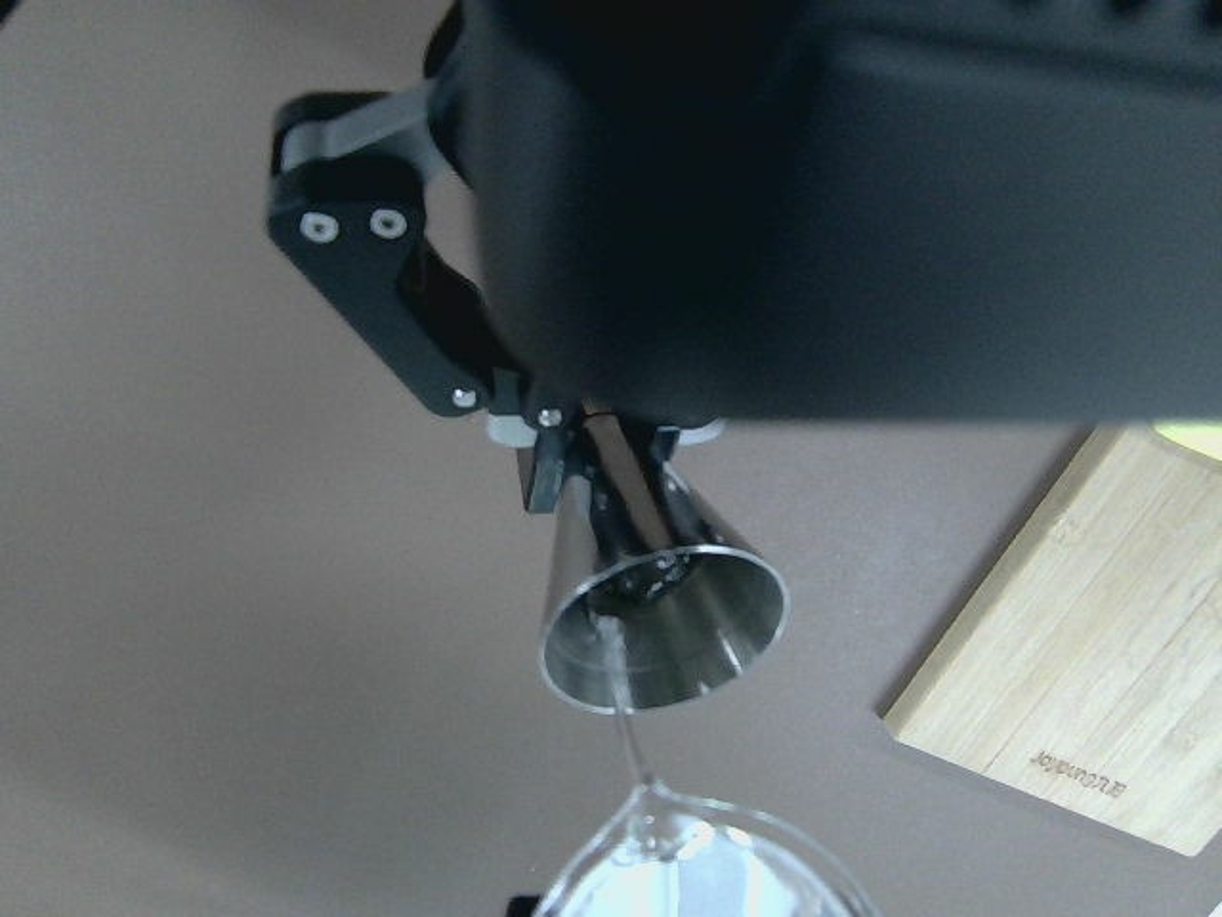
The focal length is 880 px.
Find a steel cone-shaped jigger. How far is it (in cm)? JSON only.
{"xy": [646, 554], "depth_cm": 15.7}
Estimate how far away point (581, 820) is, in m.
0.496
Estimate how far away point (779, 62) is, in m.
0.052
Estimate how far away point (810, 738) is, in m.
0.491
